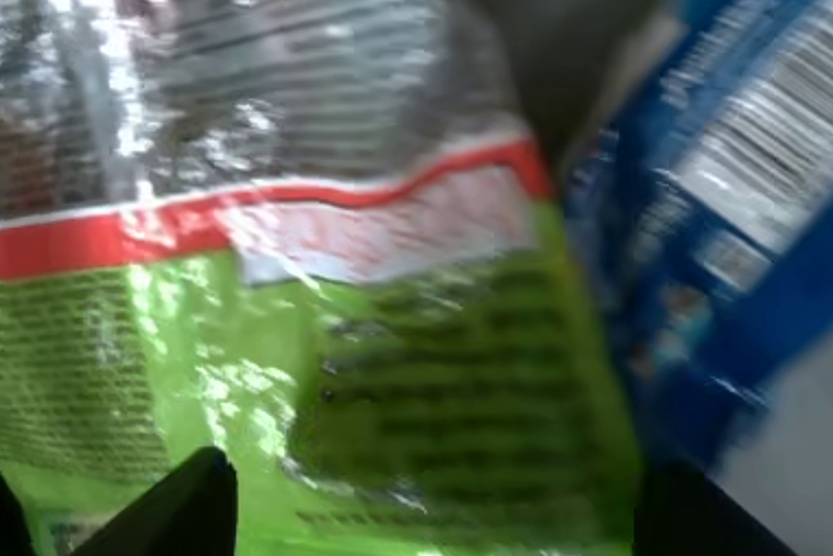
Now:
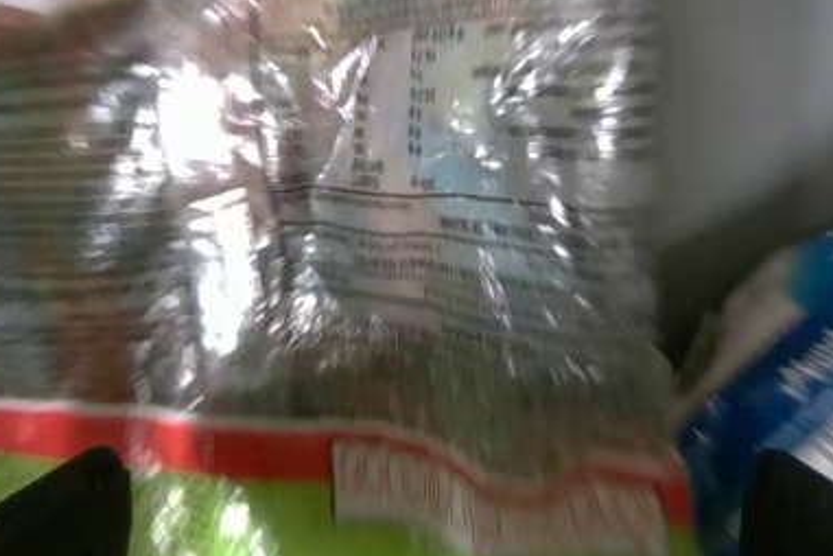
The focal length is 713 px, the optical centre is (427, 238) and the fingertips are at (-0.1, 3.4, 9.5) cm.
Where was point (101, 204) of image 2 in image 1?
out of view
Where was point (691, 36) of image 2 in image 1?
out of view
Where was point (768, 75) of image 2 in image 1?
out of view
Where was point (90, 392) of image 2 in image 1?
[11, 206]
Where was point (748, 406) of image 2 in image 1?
[634, 126]
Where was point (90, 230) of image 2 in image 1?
out of view
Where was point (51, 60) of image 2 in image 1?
out of view
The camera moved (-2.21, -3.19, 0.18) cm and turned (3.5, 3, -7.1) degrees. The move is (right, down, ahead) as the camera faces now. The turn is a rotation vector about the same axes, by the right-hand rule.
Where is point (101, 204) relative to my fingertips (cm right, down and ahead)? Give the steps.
Same point in image 1: out of view, so can't triangulate
Estimated depth: about 11.1 cm
Right of the camera = (x - centre x) * depth / focal length = (101 - 427) * 11.1 / 713 = -5.1 cm
Down from the camera = (y - centre y) * depth / focal length = (204 - 238) * 11.1 / 713 = -0.5 cm
From the fingertips = (right, down, depth) - fingertips = (-5.1, -0.5, 11.1) - (-0.1, 3.4, 9.5) = (-5.0, -3.9, 1.6) cm
Between the fingers? no
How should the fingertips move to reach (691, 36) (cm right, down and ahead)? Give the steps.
Same point in image 1: out of view, so can't triangulate
Estimated depth: about 12.9 cm
Right of the camera = (x - centre x) * depth / focal length = (691 - 427) * 12.9 / 713 = 4.8 cm
Down from the camera = (y - centre y) * depth / focal length = (36 - 238) * 12.9 / 713 = -3.7 cm
From the fingertips = (right, down, depth) - fingertips = (4.8, -3.7, 12.9) - (-0.1, 3.4, 9.5) = (4.9, -7.1, 3.4) cm
Between the fingers? no
